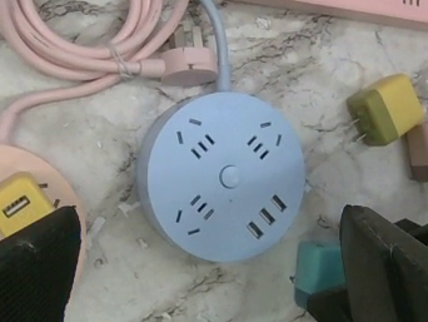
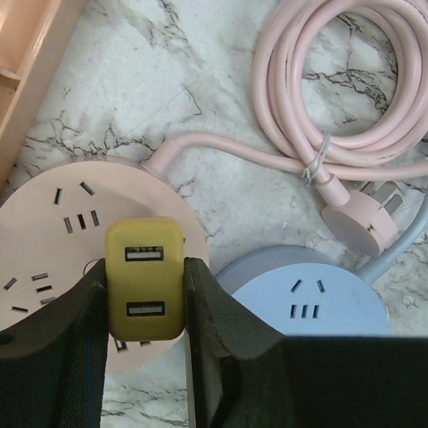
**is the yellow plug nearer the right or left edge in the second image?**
left

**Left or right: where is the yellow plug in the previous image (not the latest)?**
left

